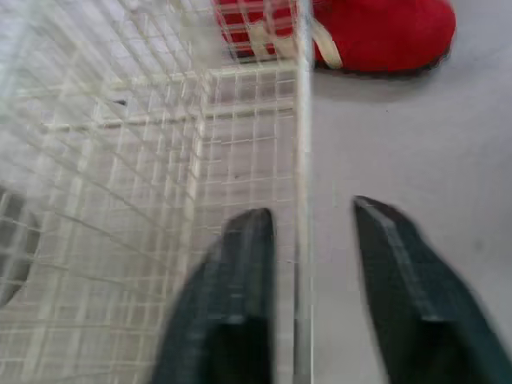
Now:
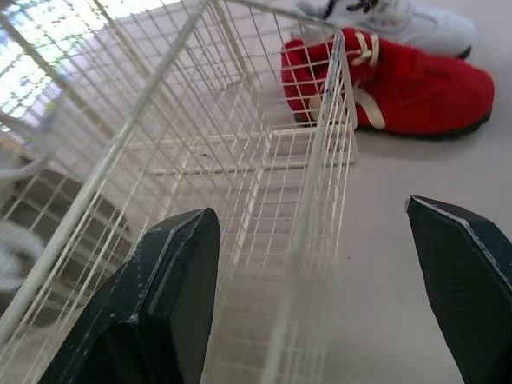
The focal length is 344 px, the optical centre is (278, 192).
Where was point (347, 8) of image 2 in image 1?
out of view
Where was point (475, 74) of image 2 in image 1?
[440, 3]
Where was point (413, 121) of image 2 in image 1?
[372, 57]
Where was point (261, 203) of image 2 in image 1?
[207, 159]
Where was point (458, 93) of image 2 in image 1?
[421, 25]
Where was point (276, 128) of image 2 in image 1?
[213, 65]
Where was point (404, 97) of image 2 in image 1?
[363, 29]
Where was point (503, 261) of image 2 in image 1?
on the gripper
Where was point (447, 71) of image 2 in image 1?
out of view
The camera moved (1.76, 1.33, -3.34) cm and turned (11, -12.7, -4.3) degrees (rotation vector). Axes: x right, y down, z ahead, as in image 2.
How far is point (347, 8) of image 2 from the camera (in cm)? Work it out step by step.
Same point in image 1: out of view, so can't triangulate
Depth by eye ≈ 29.2 cm
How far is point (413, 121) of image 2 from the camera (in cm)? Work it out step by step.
Same point in image 1: (372, 57)
Lens distortion: small
Corrected for the turn = (372, 57) rotated by (-11, 12.7, 4.3) degrees = (461, 131)
Disparity in x = 461 − 413 = 48 px
Pixels from centre = 461 − 278 = 183 px
Depth = (focal length × move right − pixels from centre × move ahead) / disparity = (344 × 1.76 − 183 × (-3.34)) / 48 = (605.44 − (-611.22)) / 48 = 1216.66 / 48 = 25.3 cm
